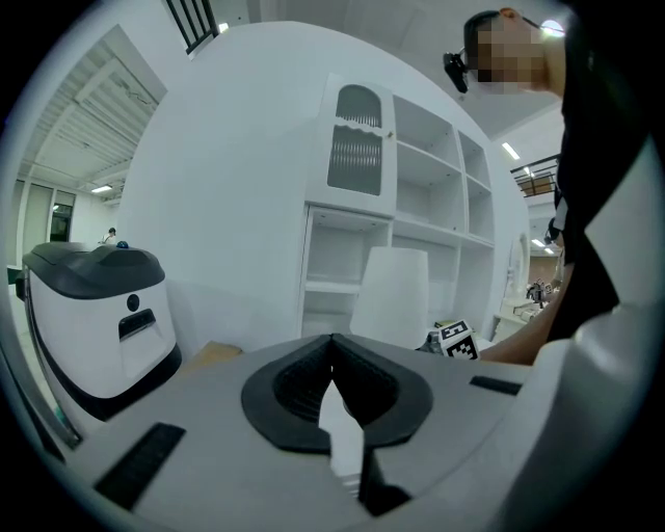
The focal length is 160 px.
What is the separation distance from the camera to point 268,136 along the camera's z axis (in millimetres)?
614

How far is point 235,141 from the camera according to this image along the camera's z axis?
0.588m

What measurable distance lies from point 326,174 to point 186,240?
71.6 cm

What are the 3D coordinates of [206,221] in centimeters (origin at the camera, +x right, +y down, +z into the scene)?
(-58.5, -19.7, 60.0)

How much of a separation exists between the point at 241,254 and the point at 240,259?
0.93 inches

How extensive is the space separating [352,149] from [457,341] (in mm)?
584

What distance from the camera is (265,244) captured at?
0.655m

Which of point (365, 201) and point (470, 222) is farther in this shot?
point (470, 222)

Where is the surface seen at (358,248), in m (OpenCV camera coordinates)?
(0.125, -0.072, 0.729)

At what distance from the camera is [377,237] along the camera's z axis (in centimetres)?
57.6

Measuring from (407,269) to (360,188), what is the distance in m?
0.325

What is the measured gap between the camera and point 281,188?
648 mm

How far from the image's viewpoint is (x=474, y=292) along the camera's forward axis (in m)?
0.743

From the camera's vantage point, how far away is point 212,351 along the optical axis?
0.504 meters

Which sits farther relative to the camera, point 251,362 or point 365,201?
point 365,201

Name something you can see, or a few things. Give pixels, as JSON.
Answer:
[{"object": "lamp", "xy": [395, 296]}]

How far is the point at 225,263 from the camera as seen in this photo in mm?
630

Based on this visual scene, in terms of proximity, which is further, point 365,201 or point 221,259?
point 221,259
